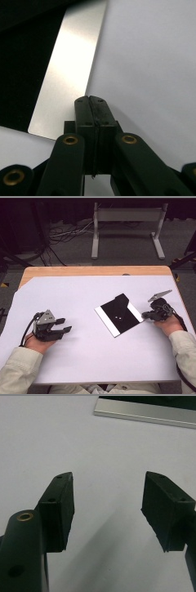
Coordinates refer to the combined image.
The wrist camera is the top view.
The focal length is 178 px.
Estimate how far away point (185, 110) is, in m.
0.12
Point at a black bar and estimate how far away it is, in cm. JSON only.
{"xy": [1, 15], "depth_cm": 13.7}
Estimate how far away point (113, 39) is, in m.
0.13
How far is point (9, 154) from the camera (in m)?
0.11
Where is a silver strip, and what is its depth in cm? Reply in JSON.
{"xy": [72, 69], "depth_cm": 12.8}
